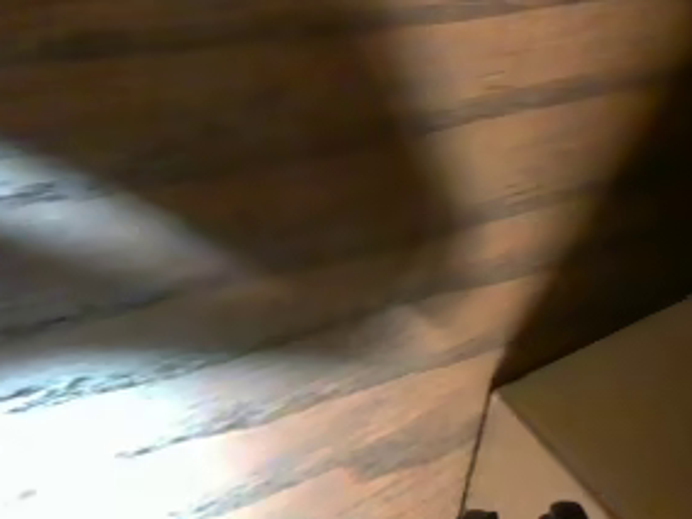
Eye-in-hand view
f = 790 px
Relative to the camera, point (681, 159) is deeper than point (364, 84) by 38 mm.
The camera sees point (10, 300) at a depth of 71 mm.
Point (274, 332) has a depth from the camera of 90 mm.
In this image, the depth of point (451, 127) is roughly 85 mm.
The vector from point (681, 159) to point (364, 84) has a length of 62 mm.
